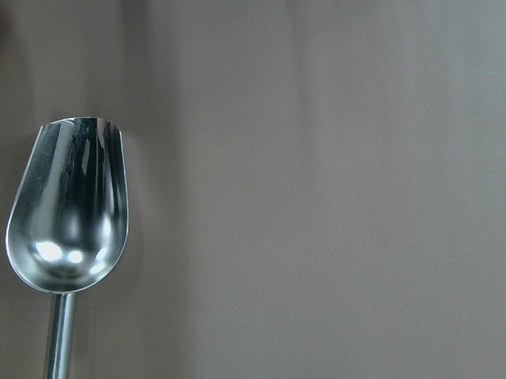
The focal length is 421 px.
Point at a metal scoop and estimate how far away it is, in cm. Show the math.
Pixel: (69, 206)
Edges: (6, 229), (117, 261)
Size in the image = √((117 − 6)² + (261 − 229)²) = 116 px
Physical size ≈ 9.1 cm
Depth = focal length × physical size / size in the image = 421 × 9.1 / 116 = 33.0 cm
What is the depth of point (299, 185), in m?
0.374
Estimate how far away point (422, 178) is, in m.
0.374
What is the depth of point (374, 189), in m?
0.374
